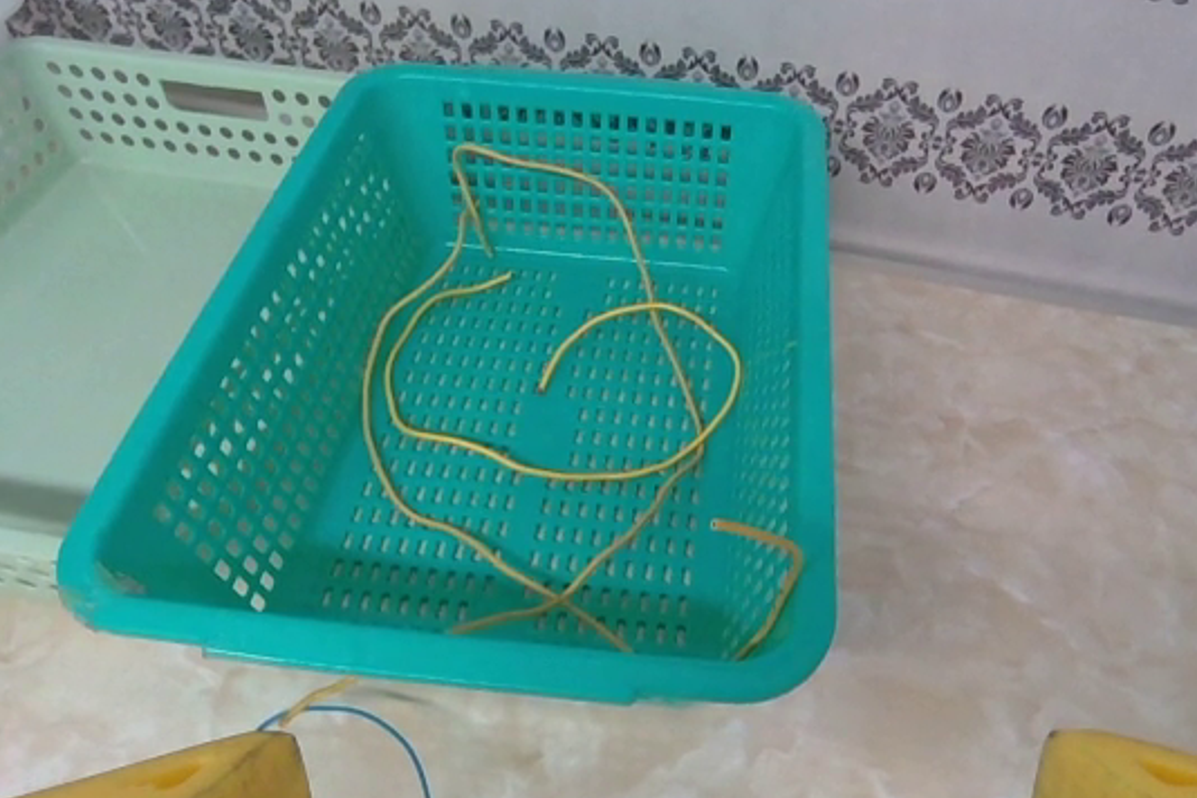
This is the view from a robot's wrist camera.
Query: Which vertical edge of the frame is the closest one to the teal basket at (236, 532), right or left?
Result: left
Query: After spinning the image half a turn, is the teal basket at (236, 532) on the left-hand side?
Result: no
